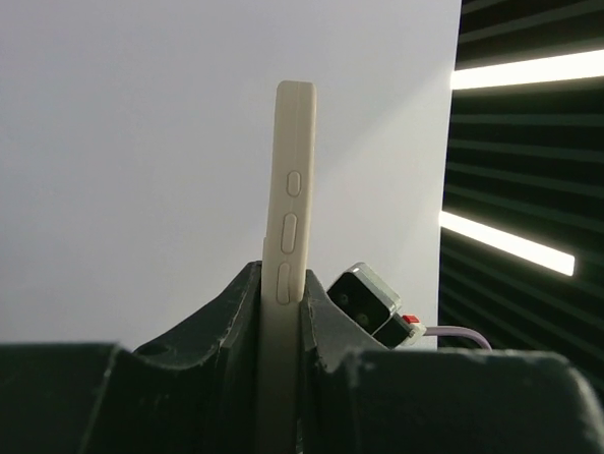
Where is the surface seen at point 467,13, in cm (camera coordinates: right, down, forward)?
(93.3, -120.2, 225.5)

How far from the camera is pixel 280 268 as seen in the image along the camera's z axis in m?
0.112

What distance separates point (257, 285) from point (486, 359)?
90mm

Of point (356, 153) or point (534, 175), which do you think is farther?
point (534, 175)

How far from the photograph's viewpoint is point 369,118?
0.819 m

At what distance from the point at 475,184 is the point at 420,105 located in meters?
1.861

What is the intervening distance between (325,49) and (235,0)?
0.182m

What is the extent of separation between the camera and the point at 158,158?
2.227ft

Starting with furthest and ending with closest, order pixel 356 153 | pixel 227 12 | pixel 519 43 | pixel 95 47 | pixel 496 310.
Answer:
pixel 496 310, pixel 519 43, pixel 356 153, pixel 227 12, pixel 95 47

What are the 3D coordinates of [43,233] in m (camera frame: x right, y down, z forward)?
(-0.421, 0.011, 0.636)

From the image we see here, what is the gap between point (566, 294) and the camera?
2.071 m

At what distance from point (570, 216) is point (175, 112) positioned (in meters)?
1.977

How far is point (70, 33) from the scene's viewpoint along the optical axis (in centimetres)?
59.0

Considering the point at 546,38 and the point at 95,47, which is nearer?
the point at 95,47

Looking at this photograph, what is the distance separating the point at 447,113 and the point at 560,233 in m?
1.520

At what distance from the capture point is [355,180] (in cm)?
85.0

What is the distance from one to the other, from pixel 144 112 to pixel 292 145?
0.617m

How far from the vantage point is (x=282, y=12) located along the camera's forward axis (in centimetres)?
69.3

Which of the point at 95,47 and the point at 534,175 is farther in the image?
the point at 534,175

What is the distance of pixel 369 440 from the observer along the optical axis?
3.0 centimetres

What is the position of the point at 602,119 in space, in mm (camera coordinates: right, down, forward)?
(1264, -451, 1686)

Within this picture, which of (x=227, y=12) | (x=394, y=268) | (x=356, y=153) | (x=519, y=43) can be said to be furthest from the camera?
(x=519, y=43)

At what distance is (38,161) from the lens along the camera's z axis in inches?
24.03
